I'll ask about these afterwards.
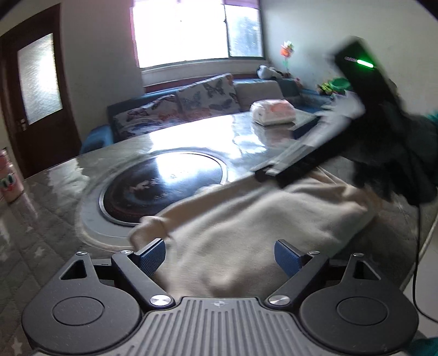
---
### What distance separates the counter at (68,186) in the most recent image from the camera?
about 37.5 cm

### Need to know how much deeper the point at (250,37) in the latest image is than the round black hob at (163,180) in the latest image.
about 218.4 cm

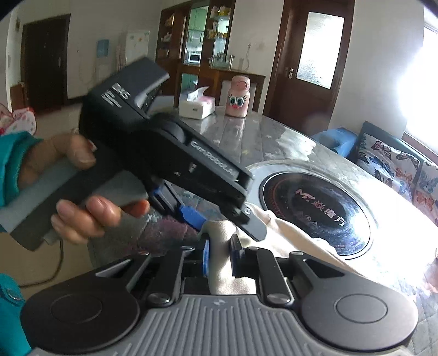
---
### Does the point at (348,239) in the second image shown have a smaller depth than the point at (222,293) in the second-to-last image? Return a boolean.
false

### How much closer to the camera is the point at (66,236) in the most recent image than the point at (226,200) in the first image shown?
12.5 cm

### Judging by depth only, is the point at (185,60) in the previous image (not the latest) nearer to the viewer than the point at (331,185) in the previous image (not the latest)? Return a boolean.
false

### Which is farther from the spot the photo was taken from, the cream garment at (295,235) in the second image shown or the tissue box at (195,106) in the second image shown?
the tissue box

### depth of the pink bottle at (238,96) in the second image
about 67.0 cm

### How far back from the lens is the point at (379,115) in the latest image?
about 137.1 cm

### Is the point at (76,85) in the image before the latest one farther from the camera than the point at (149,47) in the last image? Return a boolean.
false

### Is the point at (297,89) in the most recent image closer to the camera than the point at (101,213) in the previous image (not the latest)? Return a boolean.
false

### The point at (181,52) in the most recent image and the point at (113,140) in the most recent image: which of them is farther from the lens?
the point at (181,52) in the most recent image

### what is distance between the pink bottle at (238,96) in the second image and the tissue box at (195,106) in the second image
about 16.9 cm

